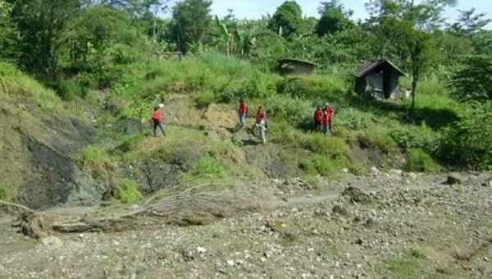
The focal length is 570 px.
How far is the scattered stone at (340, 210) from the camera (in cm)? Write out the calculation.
Edge pixels: (331, 209), (347, 213)
Actual size ≈ 33.5 cm
Size in the image = √((347 − 331)² + (213 − 209)²) = 16 px
Distance from the camera = focal length × actual size / size in the image = 570 × 33.5 / 16 = 1193.4 cm
